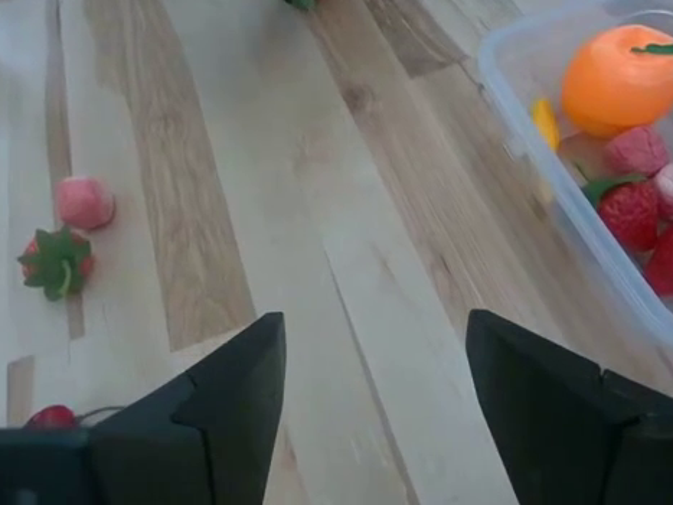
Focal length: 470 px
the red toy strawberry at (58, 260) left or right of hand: left
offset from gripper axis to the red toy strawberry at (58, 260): 15 cm left, 3 cm down
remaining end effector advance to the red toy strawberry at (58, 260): 13 cm
